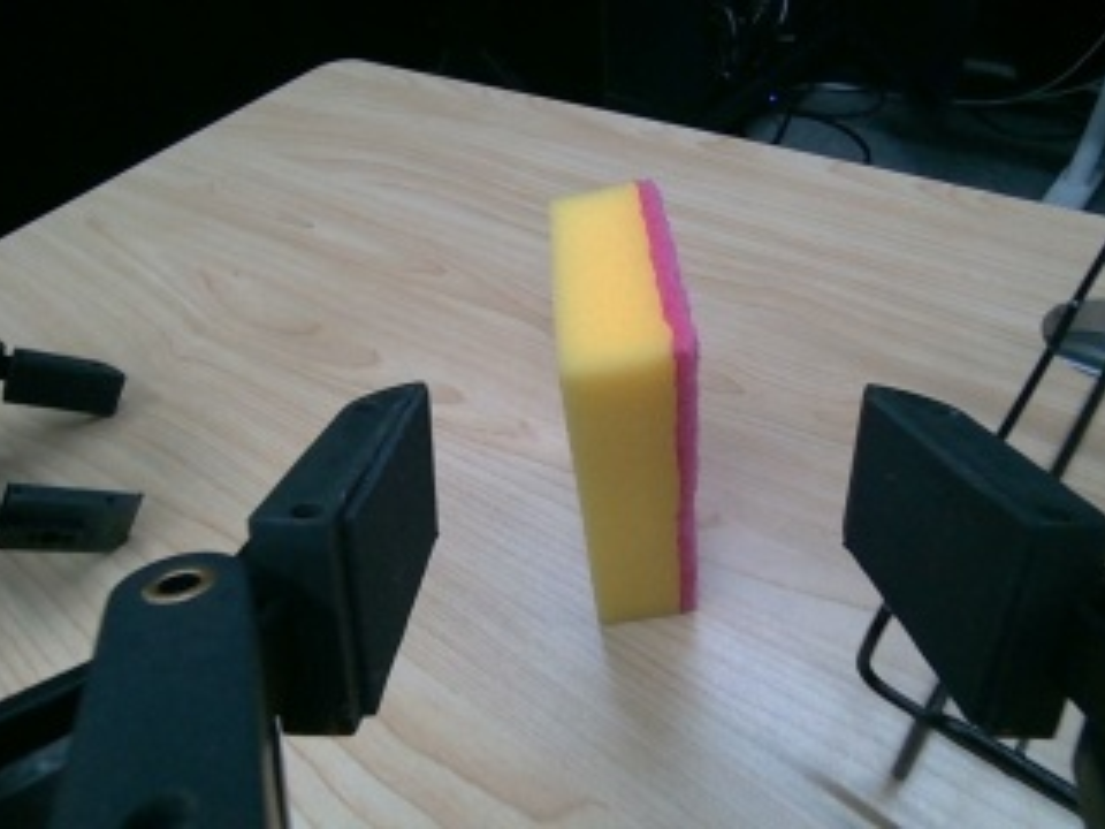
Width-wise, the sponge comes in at 28 millimetres.
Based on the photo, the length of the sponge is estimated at 122 millimetres.
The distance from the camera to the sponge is 161 millimetres.
